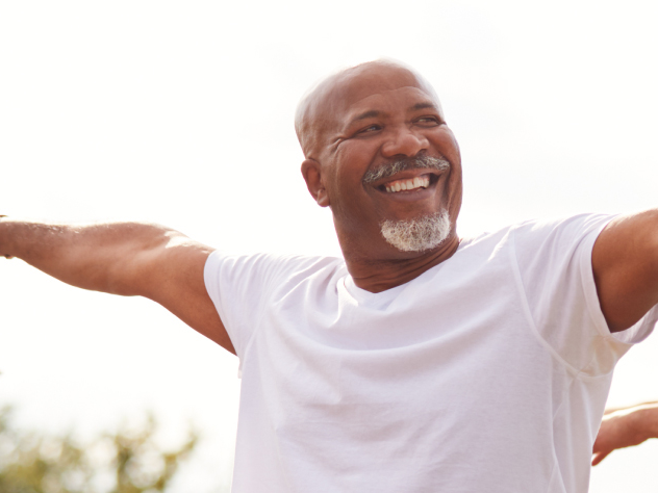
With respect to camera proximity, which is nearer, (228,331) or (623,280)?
(623,280)

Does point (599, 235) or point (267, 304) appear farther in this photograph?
point (267, 304)

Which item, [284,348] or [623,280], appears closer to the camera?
[623,280]

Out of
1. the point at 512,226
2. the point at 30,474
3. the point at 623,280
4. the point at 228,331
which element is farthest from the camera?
the point at 30,474

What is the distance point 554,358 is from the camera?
3.22 metres

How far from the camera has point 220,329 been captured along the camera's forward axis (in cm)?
437

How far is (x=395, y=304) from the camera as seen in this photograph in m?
3.60

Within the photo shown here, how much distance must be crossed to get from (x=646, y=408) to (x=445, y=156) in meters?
1.16

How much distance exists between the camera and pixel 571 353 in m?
3.22

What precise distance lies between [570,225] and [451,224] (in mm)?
540

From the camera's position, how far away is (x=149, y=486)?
19.5 meters

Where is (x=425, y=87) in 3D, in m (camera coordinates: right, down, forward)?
(0.27, -0.44, 3.87)

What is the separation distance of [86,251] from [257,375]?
101 centimetres

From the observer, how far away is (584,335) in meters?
3.17

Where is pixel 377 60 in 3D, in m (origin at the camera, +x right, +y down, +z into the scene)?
(0.14, -0.51, 3.91)

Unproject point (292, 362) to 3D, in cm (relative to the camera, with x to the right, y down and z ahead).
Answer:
(-9, 31, 376)

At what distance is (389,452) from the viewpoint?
11.0 ft

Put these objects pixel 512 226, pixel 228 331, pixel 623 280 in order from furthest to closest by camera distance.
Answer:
1. pixel 228 331
2. pixel 512 226
3. pixel 623 280

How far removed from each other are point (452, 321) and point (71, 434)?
1717cm

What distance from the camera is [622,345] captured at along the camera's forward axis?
124 inches

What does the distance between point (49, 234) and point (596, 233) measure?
2316 mm

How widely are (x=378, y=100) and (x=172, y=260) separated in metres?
1.02

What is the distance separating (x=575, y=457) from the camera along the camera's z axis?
11.1ft
